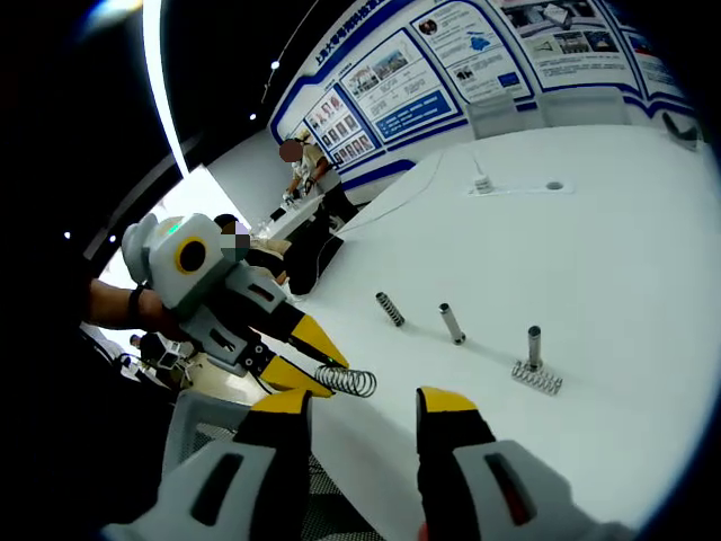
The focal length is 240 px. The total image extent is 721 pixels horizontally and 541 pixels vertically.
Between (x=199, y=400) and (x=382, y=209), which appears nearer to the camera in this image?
(x=199, y=400)

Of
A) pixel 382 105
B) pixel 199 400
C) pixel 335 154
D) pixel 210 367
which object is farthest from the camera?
pixel 335 154

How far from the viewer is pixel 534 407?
145mm

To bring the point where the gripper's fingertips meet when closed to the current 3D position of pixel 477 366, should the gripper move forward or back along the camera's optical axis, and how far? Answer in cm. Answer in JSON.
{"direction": "forward", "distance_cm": 8.9}

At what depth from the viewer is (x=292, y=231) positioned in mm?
2050

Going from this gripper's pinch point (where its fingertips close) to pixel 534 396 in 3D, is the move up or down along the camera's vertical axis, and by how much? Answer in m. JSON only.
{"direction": "down", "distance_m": 0.043}

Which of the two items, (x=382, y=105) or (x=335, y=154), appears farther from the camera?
(x=335, y=154)

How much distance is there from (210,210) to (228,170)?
2.798 ft

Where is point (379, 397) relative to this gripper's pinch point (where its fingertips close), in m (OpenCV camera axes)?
(0.012, 0.077, 0.128)

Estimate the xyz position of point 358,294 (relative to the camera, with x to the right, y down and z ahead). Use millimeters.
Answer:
(-12, 30, 453)

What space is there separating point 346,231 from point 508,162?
22.49 inches

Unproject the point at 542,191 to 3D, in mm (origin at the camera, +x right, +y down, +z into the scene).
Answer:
(355, -176, 353)

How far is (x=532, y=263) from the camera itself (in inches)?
10.33

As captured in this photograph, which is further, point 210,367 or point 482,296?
point 210,367

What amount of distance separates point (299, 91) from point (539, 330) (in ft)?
13.164

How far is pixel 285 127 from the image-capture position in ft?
11.865

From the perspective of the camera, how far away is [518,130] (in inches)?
48.79

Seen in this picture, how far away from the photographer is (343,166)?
11.500 feet

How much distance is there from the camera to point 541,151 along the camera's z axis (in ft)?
1.552

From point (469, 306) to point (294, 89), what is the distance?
13.119 ft

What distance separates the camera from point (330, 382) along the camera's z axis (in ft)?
0.478

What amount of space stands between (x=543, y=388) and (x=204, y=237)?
0.304 meters

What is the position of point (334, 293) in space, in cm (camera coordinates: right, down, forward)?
(-6.7, 3.2, 51.2)

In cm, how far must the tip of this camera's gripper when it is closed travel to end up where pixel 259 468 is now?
8.7

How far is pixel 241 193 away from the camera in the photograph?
390.3 cm

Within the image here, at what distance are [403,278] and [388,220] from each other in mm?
306

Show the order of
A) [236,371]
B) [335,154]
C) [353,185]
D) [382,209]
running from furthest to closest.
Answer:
[353,185] > [335,154] > [382,209] > [236,371]
